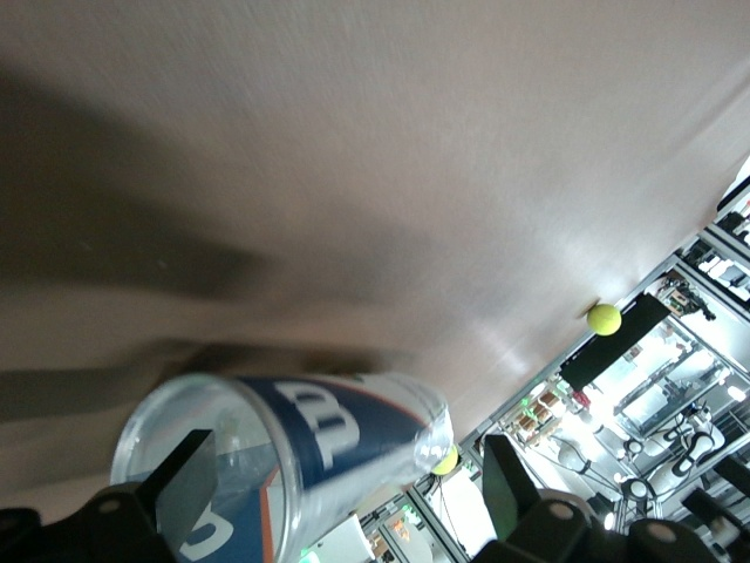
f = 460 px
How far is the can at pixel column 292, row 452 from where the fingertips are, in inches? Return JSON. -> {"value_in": 1.1}
